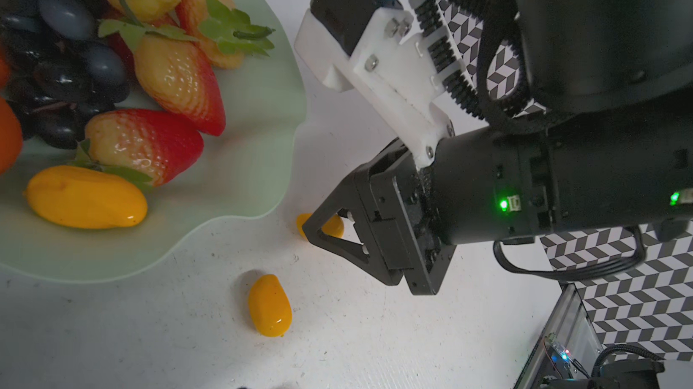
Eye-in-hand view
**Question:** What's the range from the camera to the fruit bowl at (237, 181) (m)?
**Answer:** 0.166

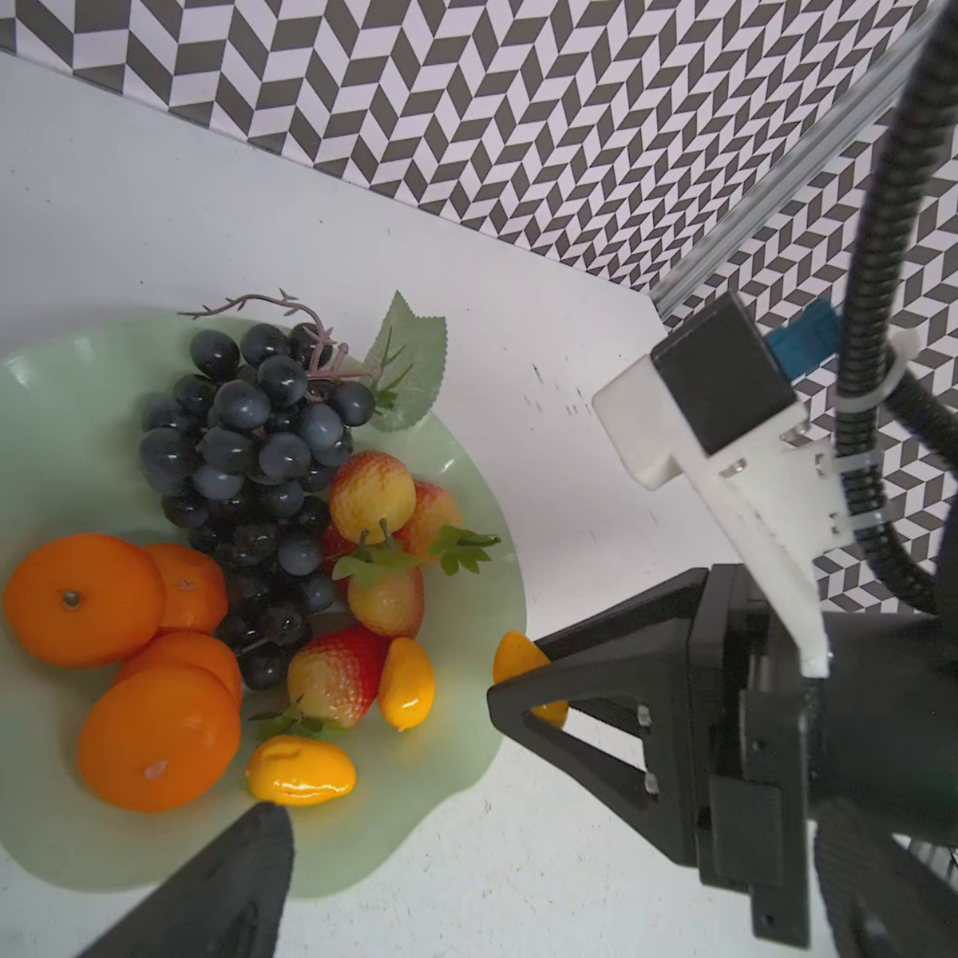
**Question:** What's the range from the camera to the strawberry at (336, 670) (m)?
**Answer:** 0.231

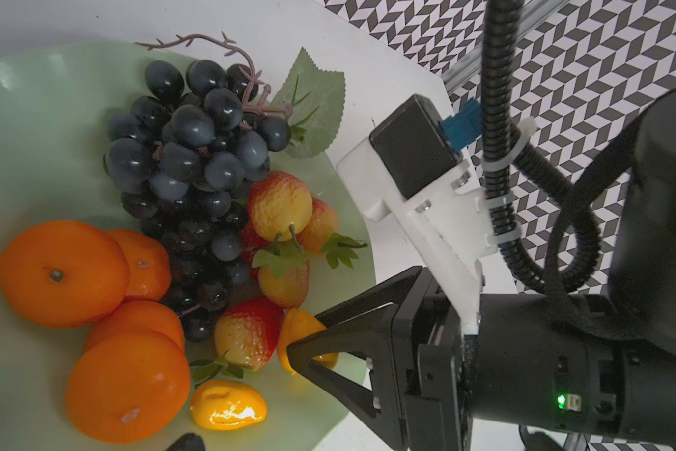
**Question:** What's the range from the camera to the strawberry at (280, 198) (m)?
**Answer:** 0.190

